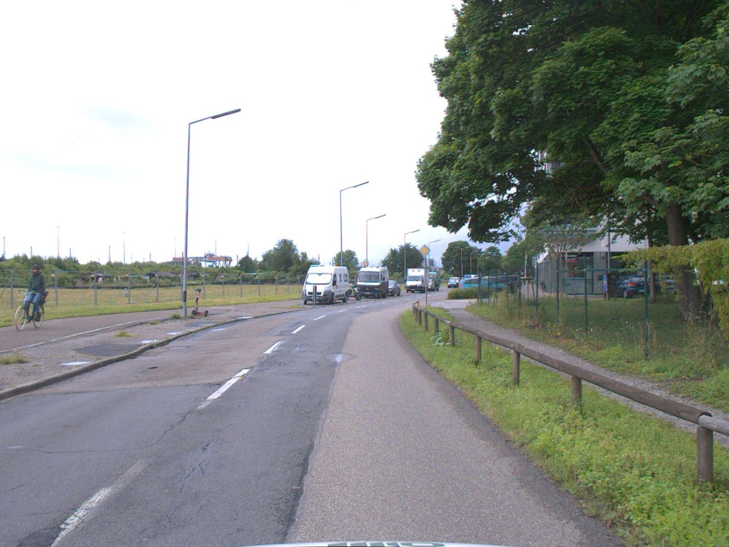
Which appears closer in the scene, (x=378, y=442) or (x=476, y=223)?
(x=378, y=442)

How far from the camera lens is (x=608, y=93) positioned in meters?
16.2

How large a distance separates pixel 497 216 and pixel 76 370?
58.3 feet

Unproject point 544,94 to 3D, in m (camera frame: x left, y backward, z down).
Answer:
(-4.05, -16.65, -3.84)

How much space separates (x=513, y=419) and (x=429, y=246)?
90.0 ft

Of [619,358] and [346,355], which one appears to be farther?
[346,355]

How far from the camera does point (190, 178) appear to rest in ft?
106

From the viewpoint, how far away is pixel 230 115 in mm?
32697

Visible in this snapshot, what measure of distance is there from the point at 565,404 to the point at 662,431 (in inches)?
47.3

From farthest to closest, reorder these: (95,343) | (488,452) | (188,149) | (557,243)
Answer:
(557,243) → (188,149) → (95,343) → (488,452)

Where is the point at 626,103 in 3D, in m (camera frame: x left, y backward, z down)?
(-5.62, -15.92, -3.48)

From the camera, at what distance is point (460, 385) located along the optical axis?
10.4 m

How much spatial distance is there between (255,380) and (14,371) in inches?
204

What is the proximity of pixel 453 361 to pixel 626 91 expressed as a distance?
736 cm

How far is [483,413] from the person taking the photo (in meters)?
8.29

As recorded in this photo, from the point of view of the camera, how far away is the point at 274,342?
1836 cm

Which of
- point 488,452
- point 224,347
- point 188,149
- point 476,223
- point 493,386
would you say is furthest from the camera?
point 188,149

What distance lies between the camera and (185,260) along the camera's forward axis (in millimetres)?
31625

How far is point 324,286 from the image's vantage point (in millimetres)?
48398

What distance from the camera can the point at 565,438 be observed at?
6264 mm

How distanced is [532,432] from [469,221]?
18621 mm

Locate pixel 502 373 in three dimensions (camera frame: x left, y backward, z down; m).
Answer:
(-2.10, -11.26, 1.44)

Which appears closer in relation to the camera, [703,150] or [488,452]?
[488,452]
